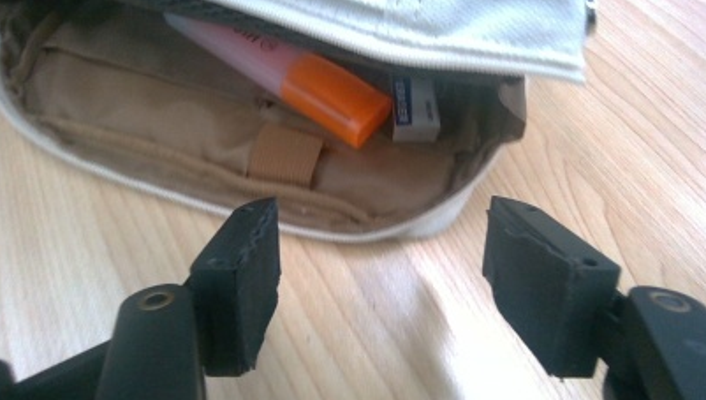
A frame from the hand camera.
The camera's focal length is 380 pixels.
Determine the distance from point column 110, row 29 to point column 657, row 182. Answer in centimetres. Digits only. 25.9
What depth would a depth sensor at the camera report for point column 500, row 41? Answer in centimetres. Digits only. 9.0
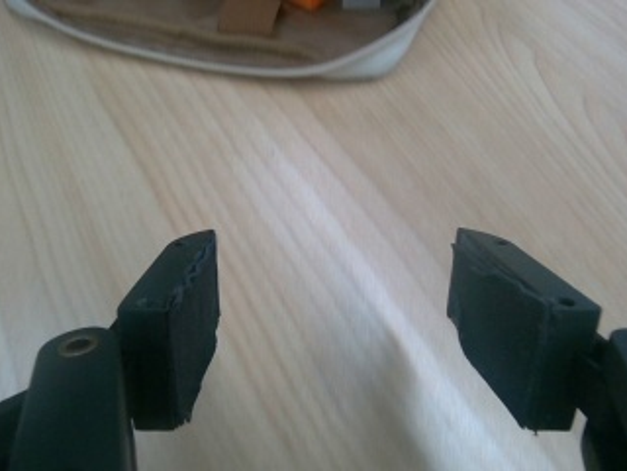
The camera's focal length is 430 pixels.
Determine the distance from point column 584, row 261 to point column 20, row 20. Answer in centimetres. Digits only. 27.8
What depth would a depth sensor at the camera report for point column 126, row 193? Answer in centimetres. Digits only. 16.5
